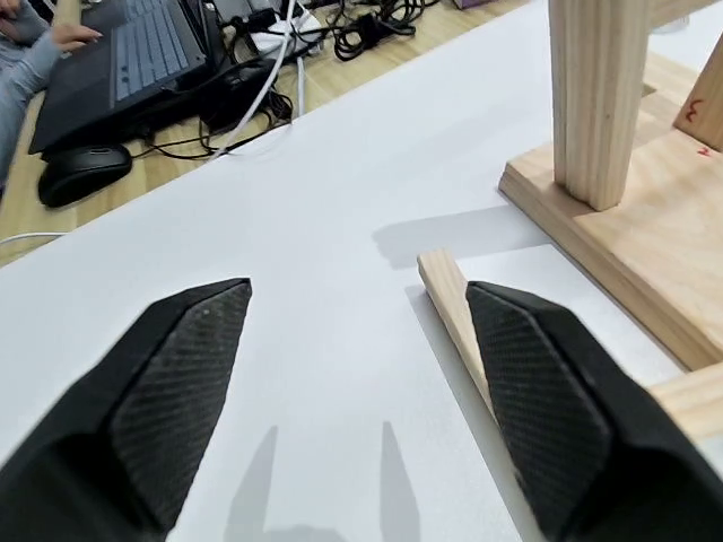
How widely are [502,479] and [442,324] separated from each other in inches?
3.57

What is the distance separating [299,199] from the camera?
321 millimetres

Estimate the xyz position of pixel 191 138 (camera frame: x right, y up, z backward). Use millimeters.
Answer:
(-208, 176, -424)

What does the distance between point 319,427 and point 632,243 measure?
21.6cm

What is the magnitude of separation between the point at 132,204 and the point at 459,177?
339mm

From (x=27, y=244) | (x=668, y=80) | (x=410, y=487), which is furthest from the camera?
(x=27, y=244)

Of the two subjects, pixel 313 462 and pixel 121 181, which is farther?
pixel 121 181

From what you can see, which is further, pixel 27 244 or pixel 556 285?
pixel 27 244

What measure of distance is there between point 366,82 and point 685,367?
0.396m

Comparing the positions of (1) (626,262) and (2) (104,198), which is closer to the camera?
(1) (626,262)

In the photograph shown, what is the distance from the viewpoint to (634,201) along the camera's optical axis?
216 millimetres

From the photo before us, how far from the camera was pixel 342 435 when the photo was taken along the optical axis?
0.204 metres

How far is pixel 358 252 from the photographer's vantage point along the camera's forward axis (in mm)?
273

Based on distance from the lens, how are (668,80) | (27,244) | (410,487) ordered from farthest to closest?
1. (27,244)
2. (668,80)
3. (410,487)

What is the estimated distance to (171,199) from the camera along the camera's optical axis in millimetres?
362

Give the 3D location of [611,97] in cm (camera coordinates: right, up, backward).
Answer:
(11.8, 8.6, -15.9)

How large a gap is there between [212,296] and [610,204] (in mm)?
239

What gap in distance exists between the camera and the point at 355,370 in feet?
0.731

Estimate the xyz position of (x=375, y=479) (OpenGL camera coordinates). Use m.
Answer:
(0.009, -0.110, -0.189)

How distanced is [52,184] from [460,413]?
493 millimetres

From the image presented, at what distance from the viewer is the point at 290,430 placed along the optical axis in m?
0.212

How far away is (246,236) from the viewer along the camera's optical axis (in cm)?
31.0

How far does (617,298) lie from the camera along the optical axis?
0.676ft
